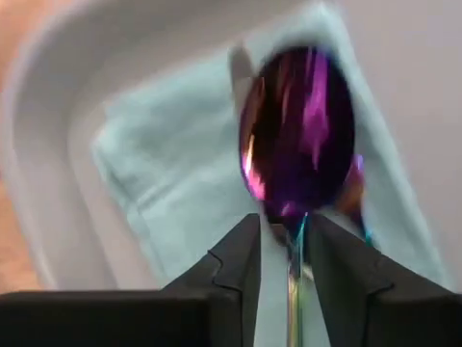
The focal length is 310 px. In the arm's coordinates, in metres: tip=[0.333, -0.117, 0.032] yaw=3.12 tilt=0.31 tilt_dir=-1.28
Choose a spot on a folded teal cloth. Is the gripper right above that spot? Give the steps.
Folded teal cloth: at (181, 173)
Spot straight below the gripper: (289, 221)
Error right in the image ≈ -0.048 m
Error up in the image ≈ 0.018 m
Image right, in the arm's axes = (cos(yaw), sin(yaw)) = (cos(3.12), sin(3.12)) = (-1.000, 0.022)
Image up, in the arm's axes = (-sin(yaw), cos(yaw)) = (-0.022, -1.000)
Move = error right × image right + error up × image up = -0.048 × (-1.000, 0.022) + 0.018 × (-0.022, -1.000) = (0.048, -0.019) m
Target = tip + move = (0.333, -0.117) + (0.048, -0.019) = (0.381, -0.136) m
Length of the move = √(0.048² + (-0.019)²) = 0.052 m
Lined up (within 0.02 m)? 0.052 ≥ 0.02, so no
